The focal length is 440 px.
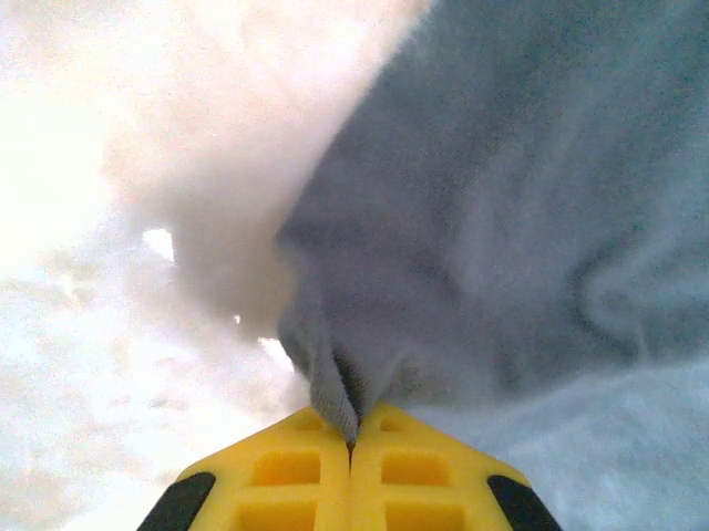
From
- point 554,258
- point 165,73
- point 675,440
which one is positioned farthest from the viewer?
point 675,440

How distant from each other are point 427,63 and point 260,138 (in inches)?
1.42

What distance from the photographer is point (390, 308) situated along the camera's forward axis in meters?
0.101

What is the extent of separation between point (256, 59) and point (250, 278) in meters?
0.046

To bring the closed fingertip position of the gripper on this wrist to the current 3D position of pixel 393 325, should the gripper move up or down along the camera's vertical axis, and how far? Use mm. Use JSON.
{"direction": "up", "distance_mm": 21}

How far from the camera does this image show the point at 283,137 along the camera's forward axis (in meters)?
0.089

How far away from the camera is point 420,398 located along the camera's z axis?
0.365 feet

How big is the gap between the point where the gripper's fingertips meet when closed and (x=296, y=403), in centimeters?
2.7

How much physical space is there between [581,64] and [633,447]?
0.119 metres

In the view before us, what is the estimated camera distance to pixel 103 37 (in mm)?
78

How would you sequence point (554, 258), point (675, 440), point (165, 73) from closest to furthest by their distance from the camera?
point (165, 73)
point (554, 258)
point (675, 440)

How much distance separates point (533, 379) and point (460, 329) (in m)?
0.025

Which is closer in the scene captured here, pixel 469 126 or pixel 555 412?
pixel 469 126

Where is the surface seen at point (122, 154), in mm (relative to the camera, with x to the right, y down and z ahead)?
(-45, -23, 86)

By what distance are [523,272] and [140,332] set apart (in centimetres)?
9.2

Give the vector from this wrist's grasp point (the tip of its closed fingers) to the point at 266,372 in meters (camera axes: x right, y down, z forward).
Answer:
(-0.021, -0.008, 0.018)

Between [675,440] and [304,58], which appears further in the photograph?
[675,440]

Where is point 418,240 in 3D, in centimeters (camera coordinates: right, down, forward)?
(1.6, -0.6, 9.8)

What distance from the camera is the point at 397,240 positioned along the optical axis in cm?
9.7

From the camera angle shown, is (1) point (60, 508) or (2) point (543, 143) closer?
(2) point (543, 143)

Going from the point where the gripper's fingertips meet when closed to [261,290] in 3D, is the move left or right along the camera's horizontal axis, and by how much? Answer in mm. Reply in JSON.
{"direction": "left", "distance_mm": 21}

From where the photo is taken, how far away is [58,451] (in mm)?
112

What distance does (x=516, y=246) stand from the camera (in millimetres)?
102

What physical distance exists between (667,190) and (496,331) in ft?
0.165

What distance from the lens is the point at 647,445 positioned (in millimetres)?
138

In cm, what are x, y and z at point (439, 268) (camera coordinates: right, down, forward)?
(2.1, 0.0, 10.1)

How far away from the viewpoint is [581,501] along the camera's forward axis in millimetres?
146
